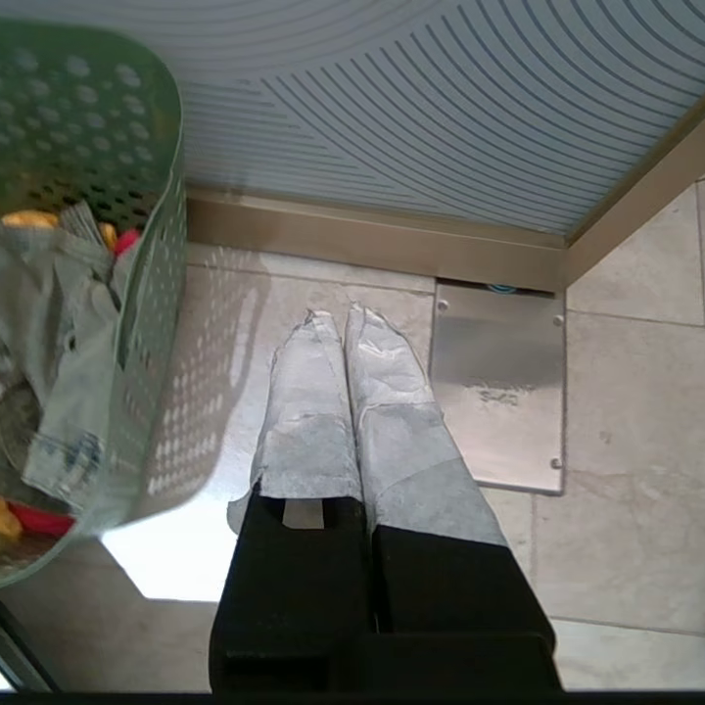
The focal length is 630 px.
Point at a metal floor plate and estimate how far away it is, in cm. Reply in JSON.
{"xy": [497, 341], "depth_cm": 76.4}
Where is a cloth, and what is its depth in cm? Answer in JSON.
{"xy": [1, 378], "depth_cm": 56.8}
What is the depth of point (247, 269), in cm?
76.7
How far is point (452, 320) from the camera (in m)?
0.766
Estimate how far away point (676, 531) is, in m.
0.735
